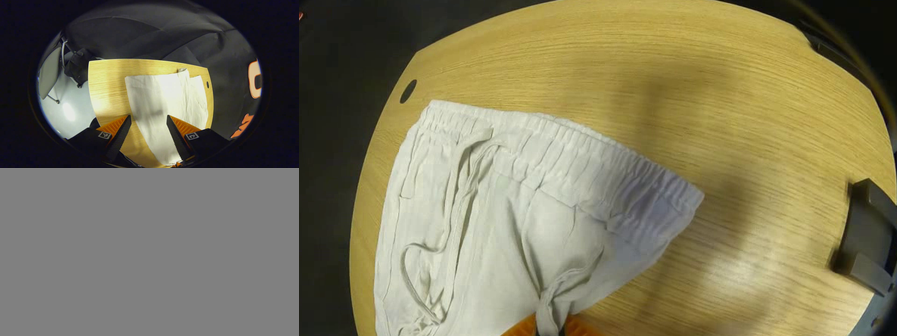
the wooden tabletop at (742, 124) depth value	12.8 centimeters
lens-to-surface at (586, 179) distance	14.1 centimeters
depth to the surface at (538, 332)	9.4 centimeters
